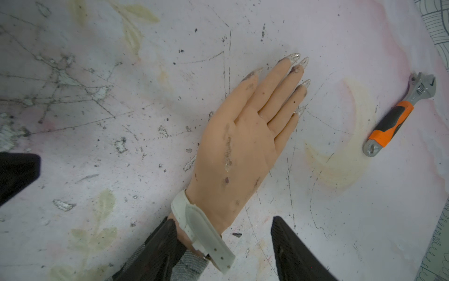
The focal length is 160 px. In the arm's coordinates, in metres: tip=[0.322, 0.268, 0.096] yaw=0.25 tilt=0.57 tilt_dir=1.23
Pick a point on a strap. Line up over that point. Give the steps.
Strap: at (195, 224)
Spot straight below the gripper: (207, 202)
Offset right in the image ≈ -0.013 m
Offset up in the image ≈ -0.009 m
Image right, in the arm's axes = (cos(yaw), sin(yaw)) = (cos(0.25), sin(0.25)) = (0.969, 0.247)
Image up, in the arm's axes = (-sin(yaw), cos(yaw)) = (-0.247, 0.969)
Move = offset right × image right + offset up × image up = -0.013 × (0.969, 0.247) + (-0.009) × (-0.247, 0.969) = (-0.010, -0.012) m
Goal = tip + move = (0.322, 0.268) + (-0.010, -0.012) = (0.312, 0.256) m
Length of the move = √((-0.010)² + (-0.012)²) = 0.016 m
Lined up to begin with (within 0.02 m)? 0.016 < 0.02, so yes
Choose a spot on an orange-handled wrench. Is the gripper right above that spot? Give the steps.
Orange-handled wrench: at (382, 133)
Spot straight below the gripper: (207, 202)
Offset right in the image ≈ 0.279 m
Offset up in the image ≈ 0.060 m
Image right, in the arm's axes = (cos(yaw), sin(yaw)) = (cos(0.25), sin(0.25)) = (0.969, 0.247)
Image up, in the arm's axes = (-sin(yaw), cos(yaw)) = (-0.247, 0.969)
Move = offset right × image right + offset up × image up = 0.279 × (0.969, 0.247) + 0.060 × (-0.247, 0.969) = (0.256, 0.127) m
Goal = tip + move = (0.322, 0.268) + (0.256, 0.127) = (0.578, 0.395) m
Length of the move = √(0.256² + 0.127²) = 0.286 m
Lined up (within 0.02 m)? 0.286 ≥ 0.02, so no
